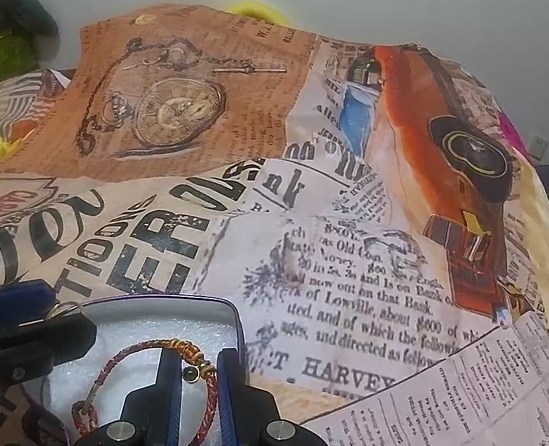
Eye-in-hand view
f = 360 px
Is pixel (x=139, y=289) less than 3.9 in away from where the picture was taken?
no
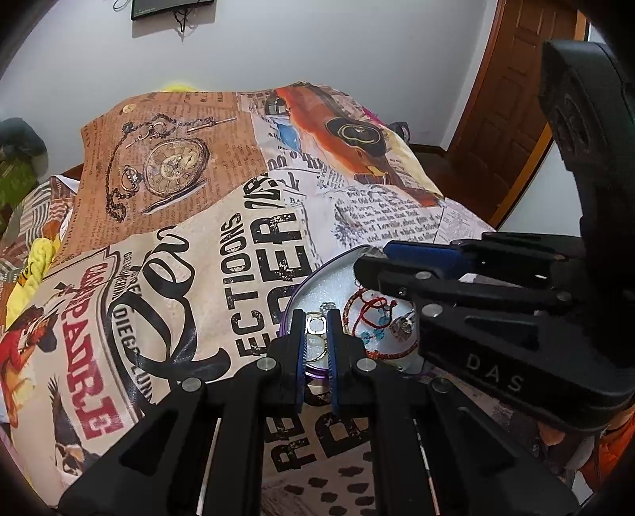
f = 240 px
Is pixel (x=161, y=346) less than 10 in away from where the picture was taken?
yes
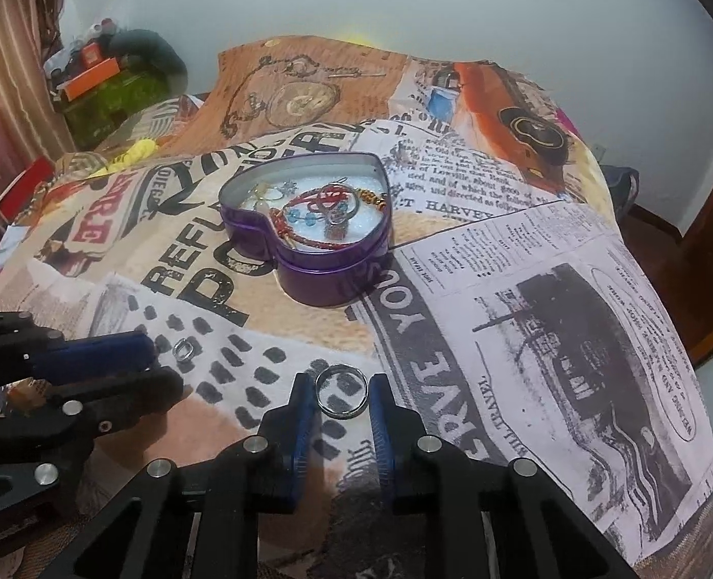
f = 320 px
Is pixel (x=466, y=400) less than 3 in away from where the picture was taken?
no
